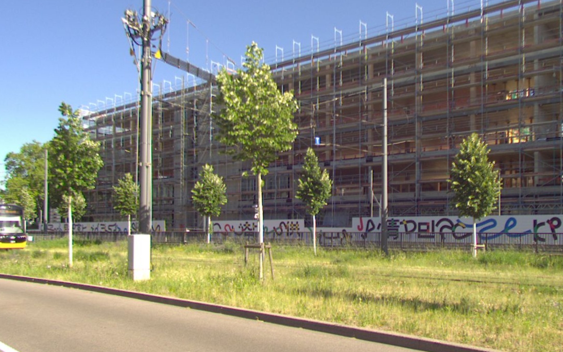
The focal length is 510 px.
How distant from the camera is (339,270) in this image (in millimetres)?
20037

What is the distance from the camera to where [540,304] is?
10002 millimetres

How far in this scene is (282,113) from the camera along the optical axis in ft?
41.4

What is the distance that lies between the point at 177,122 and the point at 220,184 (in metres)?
34.8

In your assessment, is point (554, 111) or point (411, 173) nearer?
point (554, 111)

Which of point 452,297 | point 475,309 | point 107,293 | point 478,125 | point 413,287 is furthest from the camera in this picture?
point 478,125

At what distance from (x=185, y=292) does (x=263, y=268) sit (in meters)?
2.18

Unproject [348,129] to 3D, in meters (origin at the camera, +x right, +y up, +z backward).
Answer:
(7.17, 4.70, -54.31)

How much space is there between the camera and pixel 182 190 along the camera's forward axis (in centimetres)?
7263

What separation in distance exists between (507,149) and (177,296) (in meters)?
39.6

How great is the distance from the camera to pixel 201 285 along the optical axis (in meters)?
11.9

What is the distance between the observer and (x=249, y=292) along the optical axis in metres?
10.7

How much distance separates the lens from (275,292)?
10.1 metres

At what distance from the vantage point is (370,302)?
31.5 ft

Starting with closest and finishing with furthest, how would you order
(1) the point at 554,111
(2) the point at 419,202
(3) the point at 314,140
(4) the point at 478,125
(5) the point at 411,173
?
(3) the point at 314,140, (1) the point at 554,111, (4) the point at 478,125, (2) the point at 419,202, (5) the point at 411,173

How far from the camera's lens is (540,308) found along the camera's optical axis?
9465 mm

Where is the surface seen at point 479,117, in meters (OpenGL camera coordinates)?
(18.15, 5.22, -46.81)

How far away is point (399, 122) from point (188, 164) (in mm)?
30680

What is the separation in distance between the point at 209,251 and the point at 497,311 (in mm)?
28891

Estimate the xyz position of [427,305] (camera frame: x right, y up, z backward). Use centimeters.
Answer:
(276, -237, -940)

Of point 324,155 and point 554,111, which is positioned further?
point 324,155

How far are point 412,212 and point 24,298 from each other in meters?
41.1
